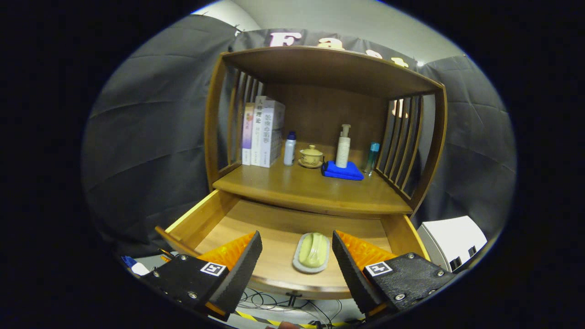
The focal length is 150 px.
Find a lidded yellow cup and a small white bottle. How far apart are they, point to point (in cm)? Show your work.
Lidded yellow cup: at (311, 156), depth ≈ 50.2 cm
Small white bottle: at (289, 148), depth ≈ 50.5 cm
Offset across the image ≈ 8.0 cm
Depth offset = 50.5 - 50.2 = 0.3 cm
Distance = √(offset across the image² + depth offset²) = √(8.0² + 0.3²) = 8.0 cm
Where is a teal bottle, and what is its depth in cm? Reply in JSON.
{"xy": [371, 158], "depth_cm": 50.9}
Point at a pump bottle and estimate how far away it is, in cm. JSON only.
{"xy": [343, 146], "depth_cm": 51.7}
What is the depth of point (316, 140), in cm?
60.6
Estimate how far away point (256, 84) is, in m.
0.44
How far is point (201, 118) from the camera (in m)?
0.77
